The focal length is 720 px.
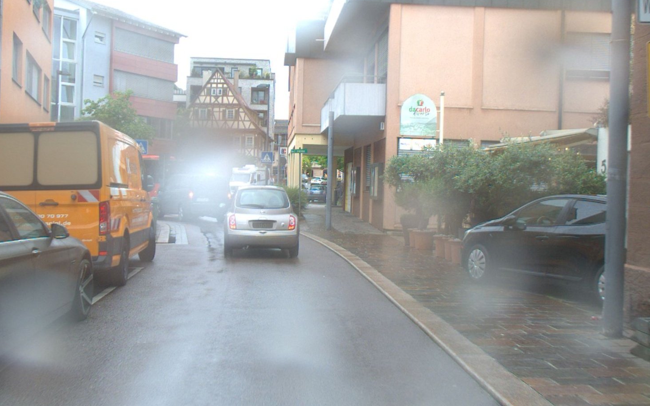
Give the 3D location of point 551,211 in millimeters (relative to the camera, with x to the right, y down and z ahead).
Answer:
(2020, 66, 6534)

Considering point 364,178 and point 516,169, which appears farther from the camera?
point 364,178

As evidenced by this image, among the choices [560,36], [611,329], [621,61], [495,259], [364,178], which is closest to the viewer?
[611,329]

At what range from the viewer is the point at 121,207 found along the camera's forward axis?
1024 cm

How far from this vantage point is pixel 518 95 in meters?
24.0

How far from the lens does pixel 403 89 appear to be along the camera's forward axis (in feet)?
77.7

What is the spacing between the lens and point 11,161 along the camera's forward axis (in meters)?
9.47

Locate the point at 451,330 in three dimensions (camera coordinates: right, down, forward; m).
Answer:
(1.27, 1.23, 7.38)

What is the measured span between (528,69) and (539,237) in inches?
731

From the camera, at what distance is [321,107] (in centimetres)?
3269

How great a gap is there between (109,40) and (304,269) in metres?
43.6

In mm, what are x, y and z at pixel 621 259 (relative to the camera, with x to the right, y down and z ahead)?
(2531, 458, 6303)

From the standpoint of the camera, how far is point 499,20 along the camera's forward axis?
23853 millimetres

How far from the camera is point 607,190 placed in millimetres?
6404

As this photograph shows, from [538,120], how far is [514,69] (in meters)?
1.76

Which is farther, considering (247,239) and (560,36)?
(560,36)

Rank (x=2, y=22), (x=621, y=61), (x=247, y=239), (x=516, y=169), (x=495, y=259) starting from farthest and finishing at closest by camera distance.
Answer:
(x=2, y=22) → (x=247, y=239) → (x=516, y=169) → (x=495, y=259) → (x=621, y=61)

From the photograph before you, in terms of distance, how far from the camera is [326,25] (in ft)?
104

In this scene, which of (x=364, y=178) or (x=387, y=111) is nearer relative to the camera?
(x=387, y=111)

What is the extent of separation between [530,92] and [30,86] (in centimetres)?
1716

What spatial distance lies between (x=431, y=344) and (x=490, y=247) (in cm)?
468

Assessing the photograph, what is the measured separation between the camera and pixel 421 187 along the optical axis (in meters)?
18.2

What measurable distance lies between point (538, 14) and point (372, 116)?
248 inches
